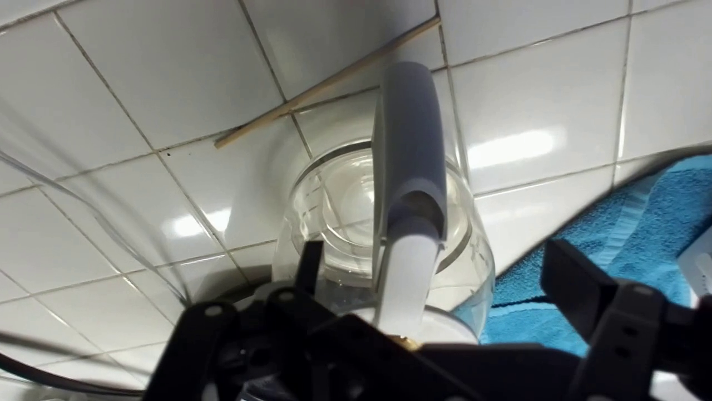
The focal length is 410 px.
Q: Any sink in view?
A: No.
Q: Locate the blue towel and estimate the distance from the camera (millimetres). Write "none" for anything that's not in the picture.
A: 639,223, 336 mm
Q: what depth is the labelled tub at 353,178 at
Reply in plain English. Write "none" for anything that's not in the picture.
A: none
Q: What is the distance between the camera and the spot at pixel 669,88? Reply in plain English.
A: Maybe 273 mm.
